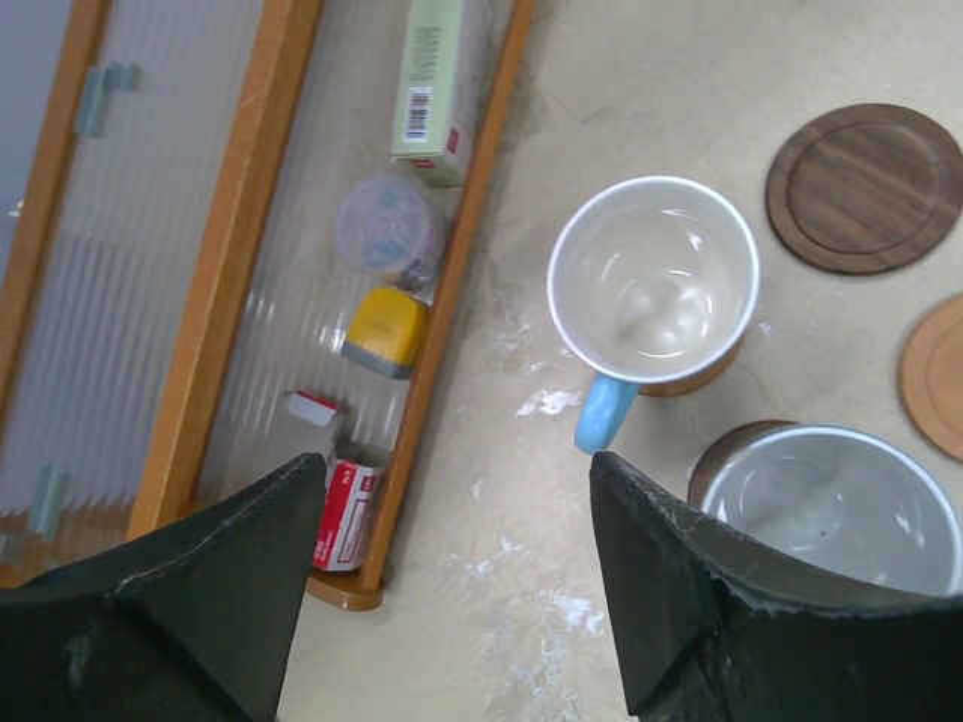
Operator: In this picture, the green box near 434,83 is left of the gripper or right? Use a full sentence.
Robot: To bring the tool in line with the green box near 434,83, nudge it left.
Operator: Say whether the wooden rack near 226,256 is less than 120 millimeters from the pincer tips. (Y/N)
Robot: N
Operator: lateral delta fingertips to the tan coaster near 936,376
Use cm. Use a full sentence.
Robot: The left/right displacement of the tan coaster near 936,376 relative to the tool tip is 22.6 centimeters to the right.
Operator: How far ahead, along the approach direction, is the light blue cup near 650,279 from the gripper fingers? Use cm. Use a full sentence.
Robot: The along-axis distance from the fingertips to the light blue cup near 650,279 works out to 17.2 centimeters.
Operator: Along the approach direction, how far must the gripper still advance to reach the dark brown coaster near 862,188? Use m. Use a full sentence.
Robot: The remaining forward travel before the fingers are even with the dark brown coaster near 862,188 is 0.185 meters.
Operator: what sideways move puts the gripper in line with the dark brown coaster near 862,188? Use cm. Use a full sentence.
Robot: Laterally, the dark brown coaster near 862,188 lies away from the gripper tips by 20.2 centimeters to the right.
